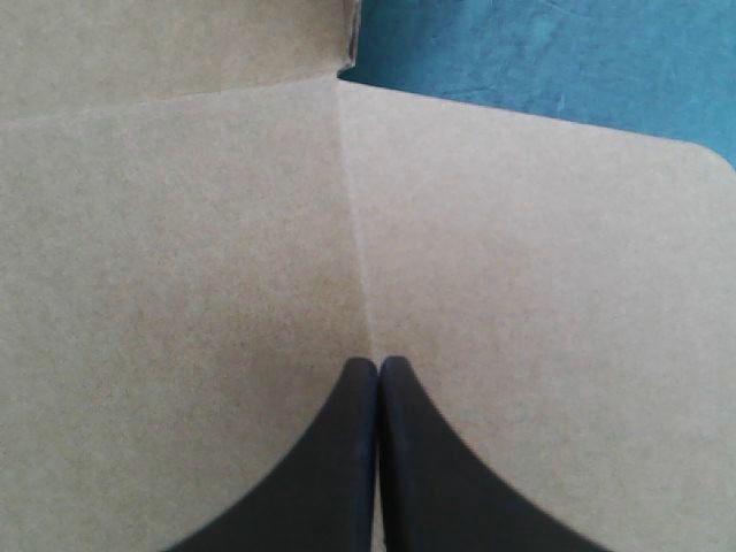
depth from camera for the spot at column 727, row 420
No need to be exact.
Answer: ~16cm.
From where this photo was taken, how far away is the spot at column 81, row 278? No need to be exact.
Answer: ~18cm.
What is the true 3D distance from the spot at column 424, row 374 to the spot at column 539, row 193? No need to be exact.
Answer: ~6cm.
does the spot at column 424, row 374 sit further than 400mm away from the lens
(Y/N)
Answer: N.
